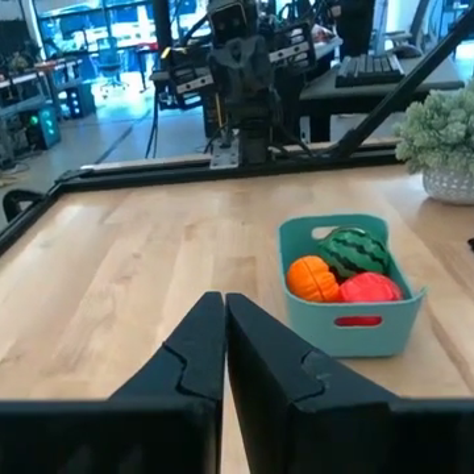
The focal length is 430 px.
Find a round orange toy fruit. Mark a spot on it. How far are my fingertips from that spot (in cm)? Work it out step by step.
Where the fingertips would meet: pixel (227, 315), depth ≈ 11.0 cm
Round orange toy fruit: pixel (311, 281), depth ≈ 35.9 cm
Forward = object depth - fingertip depth = 35.9 - 11.0 = 24.9 cm
Right of the fingertips ≈ 9.4 cm
Down from the fingertips ≈ 1.4 cm
Total distance = sqrt(forward^2 + right^2 + down^2) = sqrt(24.9^2 + 9.4^2 + 1.4^2) = 26.7 cm
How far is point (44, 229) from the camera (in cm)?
64.9
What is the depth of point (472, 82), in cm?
51.9
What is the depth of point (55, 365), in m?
0.368
